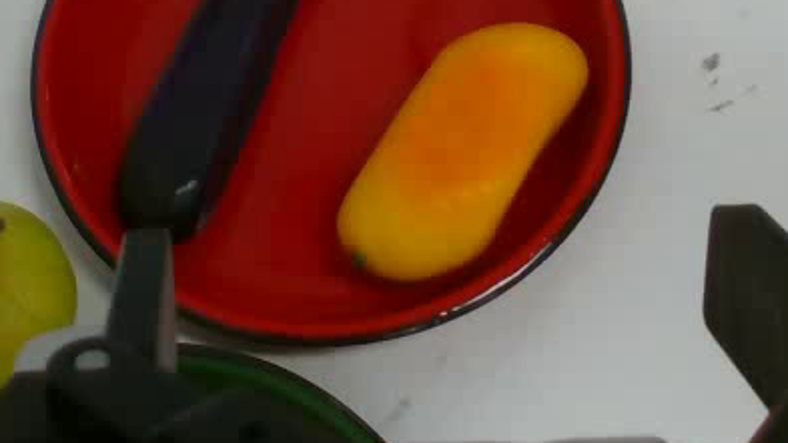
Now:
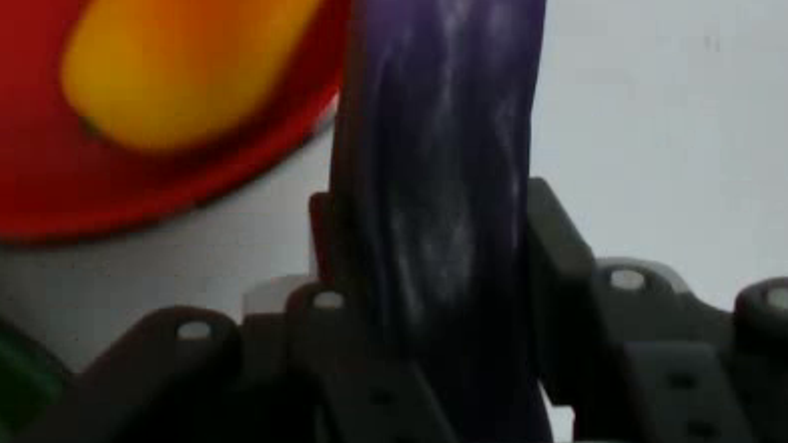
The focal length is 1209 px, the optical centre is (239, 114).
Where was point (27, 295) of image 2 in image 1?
[312, 374]
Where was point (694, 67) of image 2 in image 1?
out of view
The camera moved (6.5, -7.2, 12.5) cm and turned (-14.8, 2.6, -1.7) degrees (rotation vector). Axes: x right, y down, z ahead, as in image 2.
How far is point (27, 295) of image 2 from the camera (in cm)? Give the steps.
Match in image 1: (312, 374)
Lens distortion: small
With the camera's turn undone = (312, 374) rotated by (14.8, -2.6, 1.7) degrees = (253, 59)
Parallax in y = 59 − 295 = -236 px
Pixels from centre = 59 − 114 = -55 px
Depth = (focal length × move down − pixels from centre × move ahead) ÷ parallax = (1209 × (-7.2) − (-55) × 12.5) ÷ (-236) = (-8704.8 − (-687.5)) ÷ (-236) = -8017.3 ÷ (-236) = 34.0 cm
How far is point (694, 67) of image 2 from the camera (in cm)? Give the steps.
Match in image 1: out of view, so can't triangulate
Depth by eye ≈ 34.1 cm
